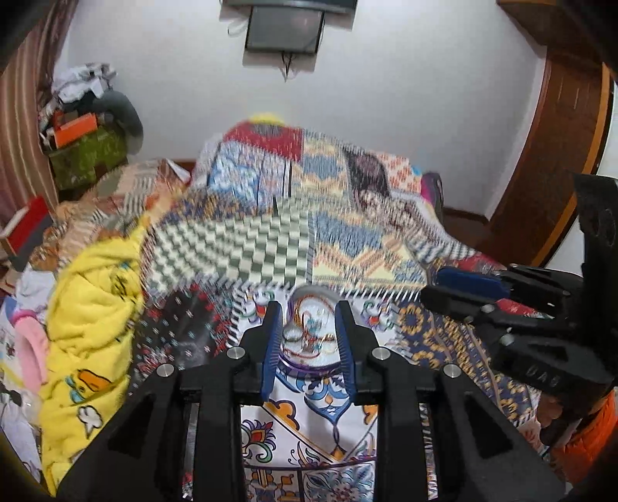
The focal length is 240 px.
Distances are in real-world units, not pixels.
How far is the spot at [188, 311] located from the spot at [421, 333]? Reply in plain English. 29.7 cm
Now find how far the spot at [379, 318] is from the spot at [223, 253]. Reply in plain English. ~22.1 cm
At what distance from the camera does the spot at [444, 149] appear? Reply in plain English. About 145.5 cm.
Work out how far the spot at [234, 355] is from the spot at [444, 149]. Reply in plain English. Somewhere around 189.0 cm.
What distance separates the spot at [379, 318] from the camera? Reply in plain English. I'd say 29.0 cm.
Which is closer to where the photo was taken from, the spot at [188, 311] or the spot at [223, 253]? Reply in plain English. I'd say the spot at [188, 311].
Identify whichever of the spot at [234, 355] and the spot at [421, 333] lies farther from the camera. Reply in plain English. The spot at [421, 333].
